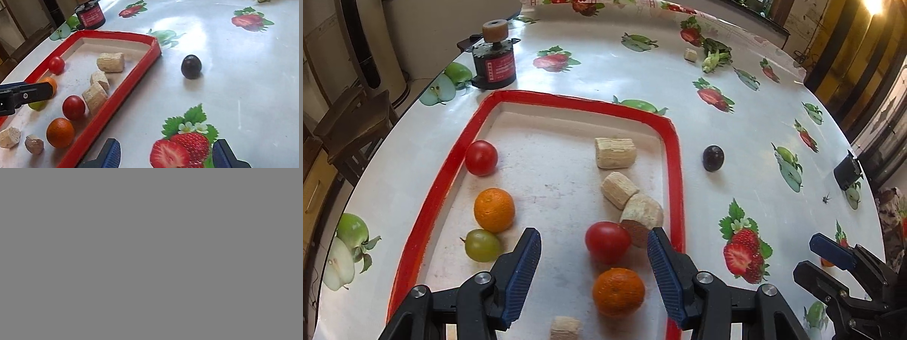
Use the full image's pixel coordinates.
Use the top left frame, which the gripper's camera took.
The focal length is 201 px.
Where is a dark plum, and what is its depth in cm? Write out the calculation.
Pixel: (191, 66)
Endpoints: (191, 54), (191, 79)
Span in the image = 79 − 54 = 25 px
Real span ≈ 3.1 cm
Depth = focal length × real span ÷ span in the image = 201 × 3.1 ÷ 25 = 24.9 cm
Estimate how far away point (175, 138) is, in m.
0.20
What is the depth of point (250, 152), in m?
0.17
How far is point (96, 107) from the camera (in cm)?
22.4
